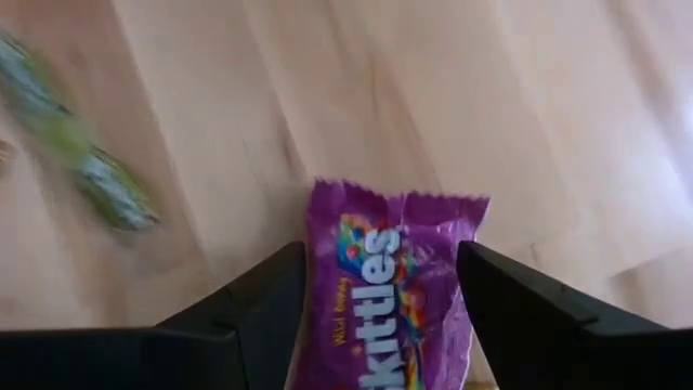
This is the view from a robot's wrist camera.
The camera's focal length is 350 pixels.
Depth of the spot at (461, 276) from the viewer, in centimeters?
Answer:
10.2 cm
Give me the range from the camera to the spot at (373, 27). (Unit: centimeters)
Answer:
13.2 cm
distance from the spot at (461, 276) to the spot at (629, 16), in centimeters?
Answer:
12.7 cm
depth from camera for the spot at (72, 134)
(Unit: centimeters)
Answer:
12.2 cm
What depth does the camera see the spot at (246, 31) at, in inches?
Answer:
5.1 in
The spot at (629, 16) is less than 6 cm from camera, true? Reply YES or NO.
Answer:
NO
